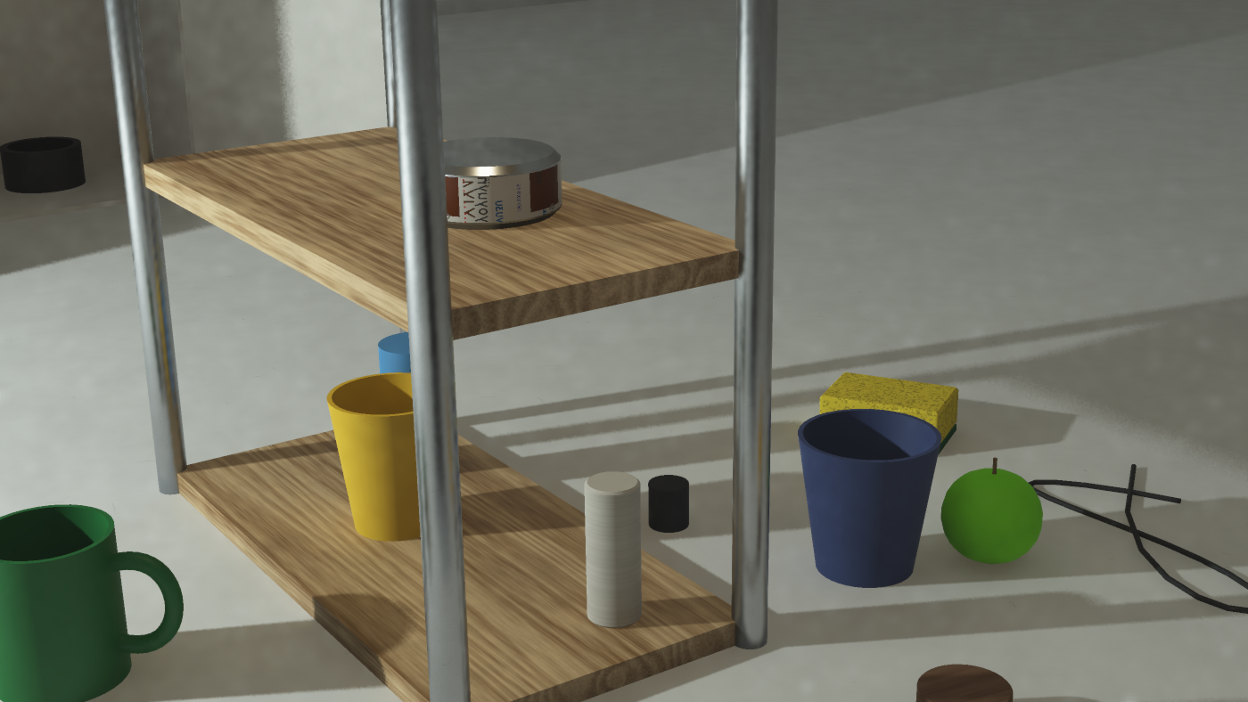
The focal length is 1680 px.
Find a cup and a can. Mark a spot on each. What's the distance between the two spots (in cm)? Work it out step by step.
Cup: at (378, 453), depth ~ 102.0 cm
Can: at (500, 183), depth ~ 90.6 cm
Difference in the image plane ~ 17.4 cm
Depth difference = 102.0 - 90.6 = 11.4 cm
Total distance = sqrt(difference in the image plane**2 + depth difference**2) = sqrt(17.4**2 + 11.4**2) = 20.8 cm
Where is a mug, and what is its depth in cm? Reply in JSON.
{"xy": [70, 605], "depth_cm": 88.1}
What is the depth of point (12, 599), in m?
0.873
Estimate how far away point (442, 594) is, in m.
0.813
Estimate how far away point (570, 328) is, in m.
1.489
